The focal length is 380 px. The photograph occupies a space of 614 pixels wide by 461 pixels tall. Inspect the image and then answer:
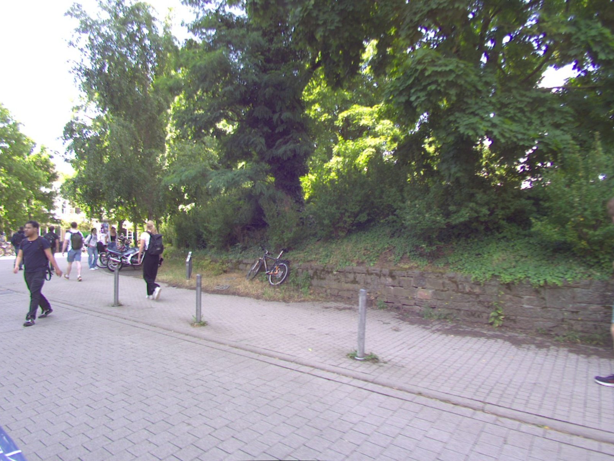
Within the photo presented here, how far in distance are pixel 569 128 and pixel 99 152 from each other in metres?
14.5

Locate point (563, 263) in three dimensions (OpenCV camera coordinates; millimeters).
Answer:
(3759, 469, 5841)

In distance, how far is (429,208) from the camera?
26.3ft

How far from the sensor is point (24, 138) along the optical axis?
33089 mm

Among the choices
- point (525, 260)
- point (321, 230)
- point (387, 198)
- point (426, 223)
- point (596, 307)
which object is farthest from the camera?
point (321, 230)

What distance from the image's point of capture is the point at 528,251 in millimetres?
6355

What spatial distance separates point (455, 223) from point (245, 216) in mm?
8155

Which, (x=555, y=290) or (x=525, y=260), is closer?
(x=555, y=290)

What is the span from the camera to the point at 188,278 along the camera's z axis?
11.1m

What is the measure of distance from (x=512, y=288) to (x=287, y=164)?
6.95 meters

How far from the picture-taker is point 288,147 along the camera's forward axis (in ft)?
33.6

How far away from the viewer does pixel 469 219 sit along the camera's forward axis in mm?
6553

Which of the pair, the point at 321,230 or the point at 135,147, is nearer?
the point at 321,230

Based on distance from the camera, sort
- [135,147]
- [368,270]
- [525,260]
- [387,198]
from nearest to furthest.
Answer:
1. [525,260]
2. [368,270]
3. [387,198]
4. [135,147]

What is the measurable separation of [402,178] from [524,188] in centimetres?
258

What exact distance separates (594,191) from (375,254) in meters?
4.05

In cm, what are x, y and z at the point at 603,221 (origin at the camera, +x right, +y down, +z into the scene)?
(395, -12, 534)

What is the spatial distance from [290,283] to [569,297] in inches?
224

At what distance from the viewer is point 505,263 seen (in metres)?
6.26

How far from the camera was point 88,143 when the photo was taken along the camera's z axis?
14448mm

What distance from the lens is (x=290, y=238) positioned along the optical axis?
10.1 metres

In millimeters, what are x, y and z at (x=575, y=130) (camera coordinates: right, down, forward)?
(4316, -1565, 6416)

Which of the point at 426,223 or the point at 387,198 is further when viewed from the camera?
the point at 387,198
